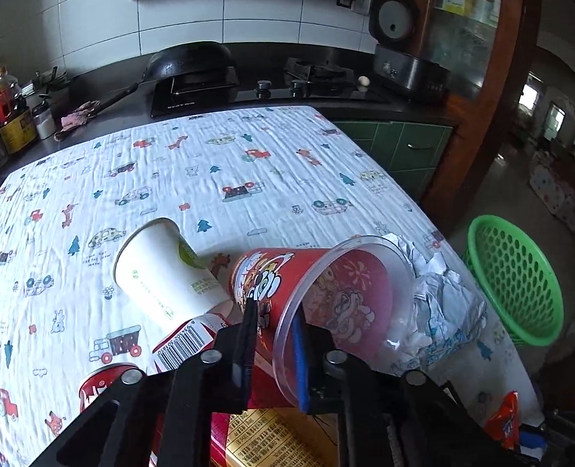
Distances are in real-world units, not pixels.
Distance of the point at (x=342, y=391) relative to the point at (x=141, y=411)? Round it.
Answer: approx. 6 cm
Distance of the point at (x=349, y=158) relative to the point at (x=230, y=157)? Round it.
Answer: approx. 19 cm
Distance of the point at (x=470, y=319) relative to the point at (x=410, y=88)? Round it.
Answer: approx. 96 cm
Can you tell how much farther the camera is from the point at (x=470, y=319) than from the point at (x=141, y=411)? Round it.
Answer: approx. 8 cm
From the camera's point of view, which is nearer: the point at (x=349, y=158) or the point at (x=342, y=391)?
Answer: the point at (x=342, y=391)
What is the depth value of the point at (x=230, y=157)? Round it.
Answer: approx. 37 cm
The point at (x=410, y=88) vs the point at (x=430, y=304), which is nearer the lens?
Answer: the point at (x=430, y=304)
